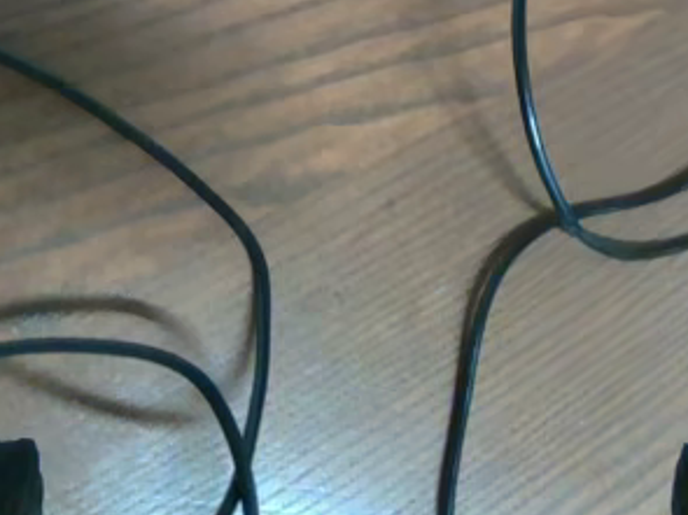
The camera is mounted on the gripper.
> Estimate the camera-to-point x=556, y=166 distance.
Approx. 0.297 m
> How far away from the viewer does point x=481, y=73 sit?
Approx. 0.291 m
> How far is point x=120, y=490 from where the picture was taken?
Approx. 0.235 m
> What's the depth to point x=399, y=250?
Approx. 0.272 m
